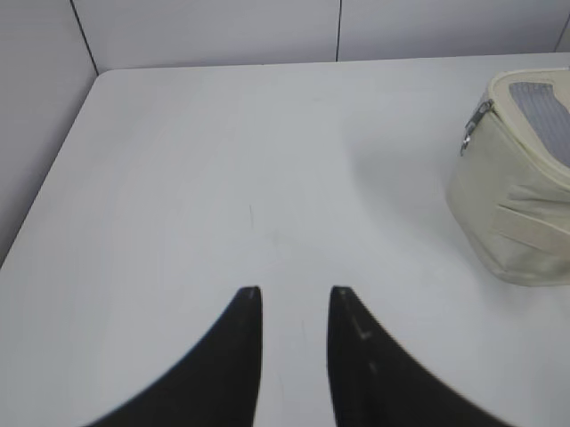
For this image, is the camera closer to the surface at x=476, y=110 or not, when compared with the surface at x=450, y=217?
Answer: yes
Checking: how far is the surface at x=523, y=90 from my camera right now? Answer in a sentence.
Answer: It's 0.369 m away.
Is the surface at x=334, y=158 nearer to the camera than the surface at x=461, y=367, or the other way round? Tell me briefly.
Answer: The surface at x=461, y=367, by the look of it.
